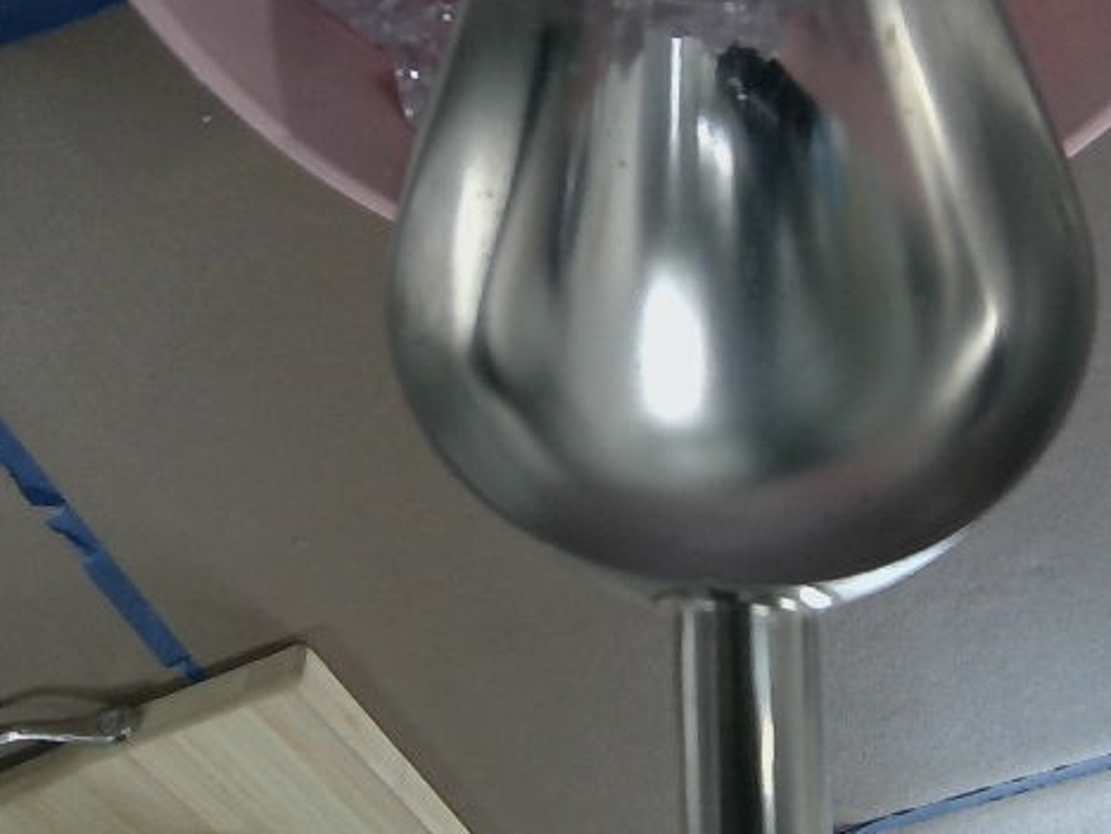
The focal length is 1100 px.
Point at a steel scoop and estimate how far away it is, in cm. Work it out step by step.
Location: (739, 260)
Edges: (414, 410), (1080, 371)
Apparent span = sqrt((1080 - 414)**2 + (410 - 371)**2) = 667 px
Physical span ~ 8.5 cm
Distance from the camera = focal length * physical span / apparent span = 1100 * 8.5 / 667 = 14.0 cm
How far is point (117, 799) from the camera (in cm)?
37.6
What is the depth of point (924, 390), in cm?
13.0
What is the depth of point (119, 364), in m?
0.30
